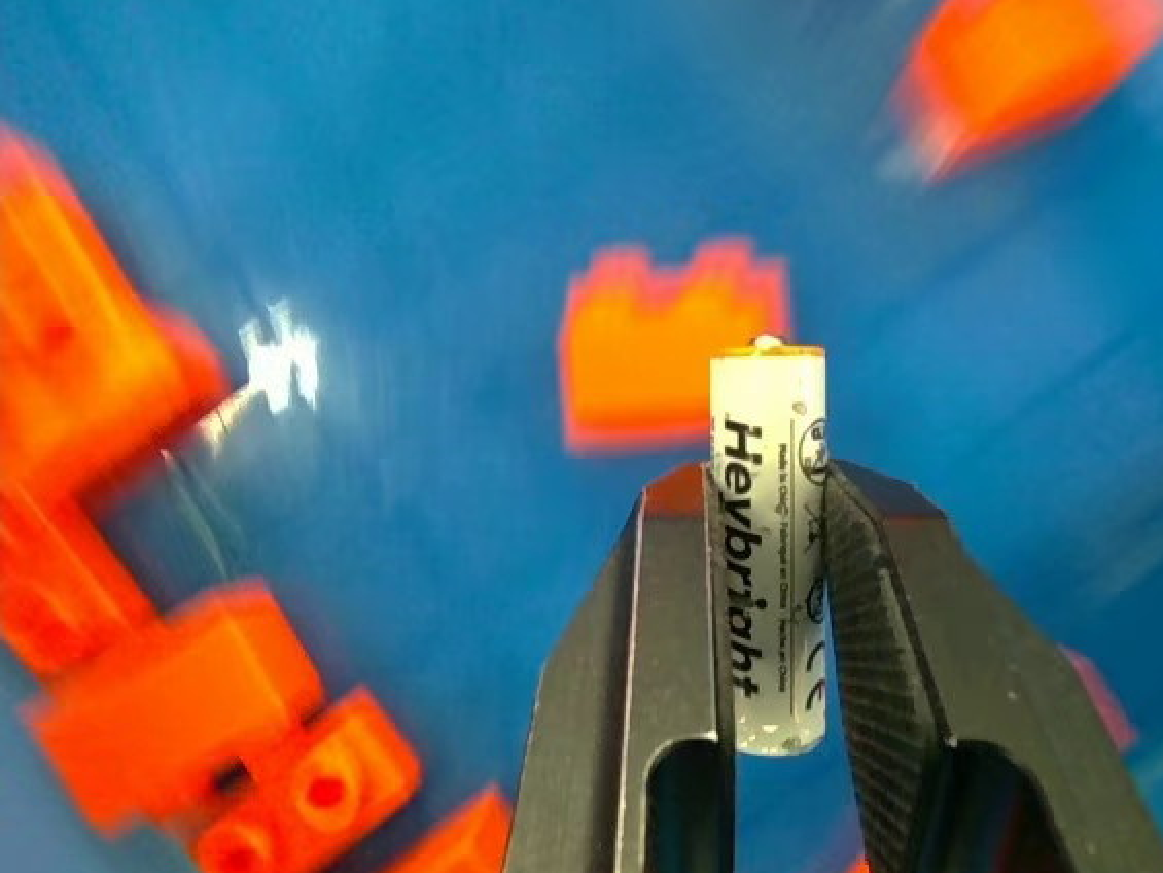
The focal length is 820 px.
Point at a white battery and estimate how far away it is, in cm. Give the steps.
Pixel: (766, 550)
Opposite edges: (766, 340), (777, 754)
Span in pixels = sqrt((777 - 766)**2 + (754 - 340)**2) = 414 px
Real span ~ 5.1 cm
Distance = focal length * real span / span in pixels = 820 * 5.1 / 414 = 10.1 cm
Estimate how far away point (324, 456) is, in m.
0.145
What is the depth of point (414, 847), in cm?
13.5
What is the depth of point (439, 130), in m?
0.155
